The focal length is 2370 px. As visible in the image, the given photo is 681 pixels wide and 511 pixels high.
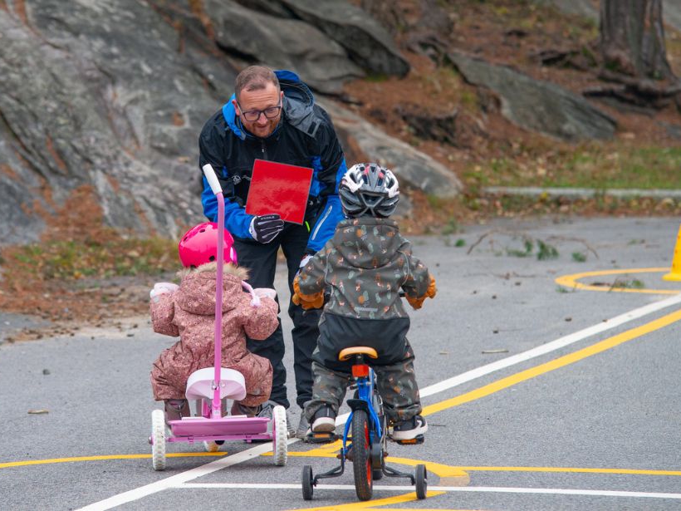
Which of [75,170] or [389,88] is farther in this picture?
[389,88]

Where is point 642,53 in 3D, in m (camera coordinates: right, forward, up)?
(7.65, 59.97, 5.11)

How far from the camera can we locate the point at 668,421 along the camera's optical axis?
552 inches

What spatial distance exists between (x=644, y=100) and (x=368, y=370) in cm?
4845

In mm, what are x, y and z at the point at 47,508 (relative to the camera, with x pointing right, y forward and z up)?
(-1354, 10958, -1168)

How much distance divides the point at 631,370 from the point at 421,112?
1282 inches

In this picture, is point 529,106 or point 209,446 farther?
point 529,106

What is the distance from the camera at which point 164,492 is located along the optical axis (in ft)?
37.5

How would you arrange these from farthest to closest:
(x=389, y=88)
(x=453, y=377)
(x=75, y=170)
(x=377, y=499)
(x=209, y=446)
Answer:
(x=389, y=88), (x=75, y=170), (x=453, y=377), (x=209, y=446), (x=377, y=499)

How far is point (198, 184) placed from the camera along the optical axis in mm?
34601

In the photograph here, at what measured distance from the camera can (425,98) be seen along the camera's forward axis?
50963 mm

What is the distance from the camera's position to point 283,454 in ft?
40.2

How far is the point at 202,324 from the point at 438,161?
1354 inches

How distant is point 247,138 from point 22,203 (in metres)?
17.5

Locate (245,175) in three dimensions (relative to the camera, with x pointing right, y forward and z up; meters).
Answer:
(-0.56, 13.93, 0.47)

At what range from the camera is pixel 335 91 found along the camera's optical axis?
48438mm

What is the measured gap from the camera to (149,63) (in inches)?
1543

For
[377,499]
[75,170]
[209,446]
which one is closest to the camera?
[377,499]

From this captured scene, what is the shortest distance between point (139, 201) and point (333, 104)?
1490 centimetres

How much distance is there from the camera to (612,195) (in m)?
44.4

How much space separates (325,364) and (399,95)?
39.4 metres

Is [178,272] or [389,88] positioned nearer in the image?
[178,272]

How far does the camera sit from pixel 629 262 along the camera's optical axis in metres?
29.7
